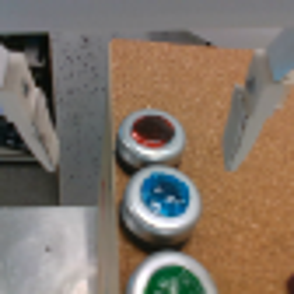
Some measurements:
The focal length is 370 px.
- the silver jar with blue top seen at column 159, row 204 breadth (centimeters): 6.2
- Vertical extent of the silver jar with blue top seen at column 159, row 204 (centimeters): 4.2
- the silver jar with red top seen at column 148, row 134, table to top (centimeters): 4.4
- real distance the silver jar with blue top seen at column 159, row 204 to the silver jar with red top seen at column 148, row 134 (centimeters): 7.7
